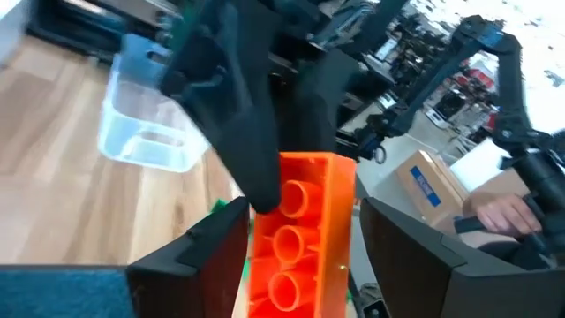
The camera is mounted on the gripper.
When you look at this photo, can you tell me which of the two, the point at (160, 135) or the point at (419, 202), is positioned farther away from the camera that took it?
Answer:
The point at (419, 202)
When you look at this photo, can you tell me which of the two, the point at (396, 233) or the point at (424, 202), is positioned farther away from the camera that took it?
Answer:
The point at (424, 202)
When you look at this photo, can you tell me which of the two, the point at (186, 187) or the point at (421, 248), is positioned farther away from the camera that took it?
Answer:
The point at (186, 187)
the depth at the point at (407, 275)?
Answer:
Roughly 3.1 inches
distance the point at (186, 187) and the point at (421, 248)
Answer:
Roughly 14.6 inches
